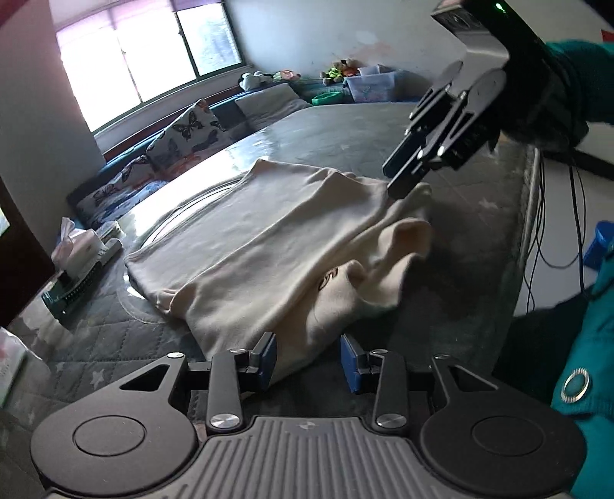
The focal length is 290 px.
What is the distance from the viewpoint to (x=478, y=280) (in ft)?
0.636

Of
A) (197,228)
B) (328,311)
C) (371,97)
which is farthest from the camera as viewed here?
(371,97)

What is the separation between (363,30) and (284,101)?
994 millimetres

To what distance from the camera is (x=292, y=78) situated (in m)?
2.435

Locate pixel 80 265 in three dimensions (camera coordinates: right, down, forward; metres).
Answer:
(-0.396, -0.008, 0.380)

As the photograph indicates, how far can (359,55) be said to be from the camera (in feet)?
6.516

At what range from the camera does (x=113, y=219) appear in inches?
55.72

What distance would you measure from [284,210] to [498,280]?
0.249 m

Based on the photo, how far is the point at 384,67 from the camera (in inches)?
73.38

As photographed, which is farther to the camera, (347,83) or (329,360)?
(347,83)

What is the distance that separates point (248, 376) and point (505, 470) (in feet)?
0.287

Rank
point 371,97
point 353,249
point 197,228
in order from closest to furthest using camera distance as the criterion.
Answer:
1. point 353,249
2. point 197,228
3. point 371,97

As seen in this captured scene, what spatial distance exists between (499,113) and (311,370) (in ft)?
0.710

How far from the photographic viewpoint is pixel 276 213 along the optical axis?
0.342 metres

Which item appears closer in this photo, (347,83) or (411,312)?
(411,312)

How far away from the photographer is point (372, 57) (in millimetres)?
1927

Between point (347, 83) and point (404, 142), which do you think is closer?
point (404, 142)

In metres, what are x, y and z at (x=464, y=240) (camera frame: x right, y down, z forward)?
(0.141, -0.026, 0.229)

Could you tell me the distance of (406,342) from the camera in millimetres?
176

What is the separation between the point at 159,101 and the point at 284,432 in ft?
10.230

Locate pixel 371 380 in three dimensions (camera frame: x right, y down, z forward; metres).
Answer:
(0.023, 0.041, 0.099)

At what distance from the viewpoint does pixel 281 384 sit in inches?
6.98

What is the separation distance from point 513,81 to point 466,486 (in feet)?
0.712
